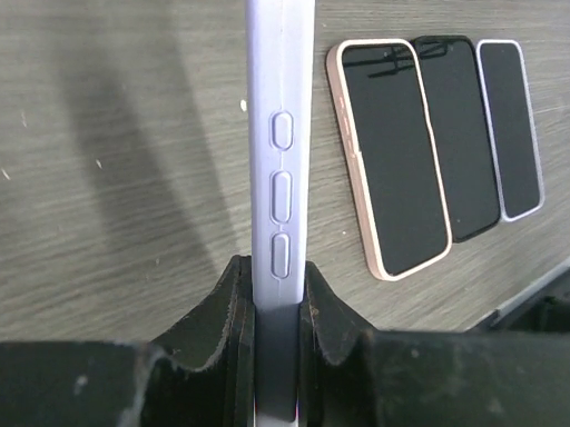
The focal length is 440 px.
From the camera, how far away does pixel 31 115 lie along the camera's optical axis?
0.171 m

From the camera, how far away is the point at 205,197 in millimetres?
213

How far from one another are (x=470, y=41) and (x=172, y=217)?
272 mm

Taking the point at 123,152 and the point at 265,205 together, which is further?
the point at 123,152

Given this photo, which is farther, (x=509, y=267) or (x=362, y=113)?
(x=509, y=267)

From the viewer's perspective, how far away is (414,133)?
29.2 cm

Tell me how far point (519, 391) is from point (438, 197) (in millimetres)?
286

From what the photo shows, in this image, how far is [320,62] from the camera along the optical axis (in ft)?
0.856

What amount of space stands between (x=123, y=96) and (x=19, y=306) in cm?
9.6

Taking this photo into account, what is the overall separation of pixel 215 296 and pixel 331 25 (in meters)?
0.216

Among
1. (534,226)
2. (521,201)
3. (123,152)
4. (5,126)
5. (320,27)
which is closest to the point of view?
(5,126)

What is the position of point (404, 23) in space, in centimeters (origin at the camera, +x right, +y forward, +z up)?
(8.5, 31.0, 13.5)

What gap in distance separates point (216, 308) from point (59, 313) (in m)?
0.107

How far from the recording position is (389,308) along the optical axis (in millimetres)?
285

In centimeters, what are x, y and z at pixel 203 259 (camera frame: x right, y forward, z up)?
(-3.9, 21.0, -2.2)

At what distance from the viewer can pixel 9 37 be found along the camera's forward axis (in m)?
0.168

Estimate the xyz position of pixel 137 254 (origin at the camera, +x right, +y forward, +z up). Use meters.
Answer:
(-0.065, 0.192, -0.018)

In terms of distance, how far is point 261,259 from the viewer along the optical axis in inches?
3.77

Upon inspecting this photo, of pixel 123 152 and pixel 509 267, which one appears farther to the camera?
pixel 509 267

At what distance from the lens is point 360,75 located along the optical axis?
0.871 ft

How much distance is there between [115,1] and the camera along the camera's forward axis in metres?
0.192

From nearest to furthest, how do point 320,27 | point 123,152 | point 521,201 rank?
1. point 123,152
2. point 320,27
3. point 521,201
